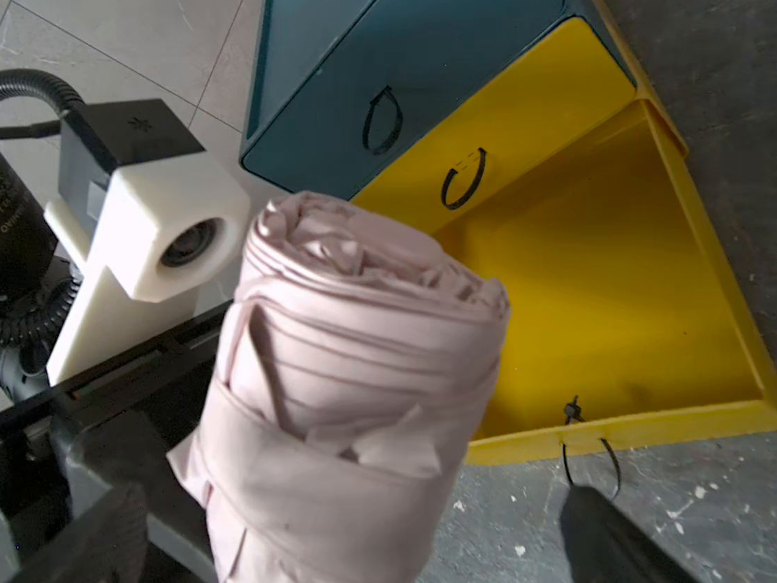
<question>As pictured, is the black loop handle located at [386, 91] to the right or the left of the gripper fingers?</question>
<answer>right</answer>
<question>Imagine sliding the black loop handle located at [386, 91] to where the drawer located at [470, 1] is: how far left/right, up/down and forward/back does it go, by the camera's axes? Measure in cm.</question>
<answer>3.6cm to the right, 2.8cm up, 3.8cm back</answer>
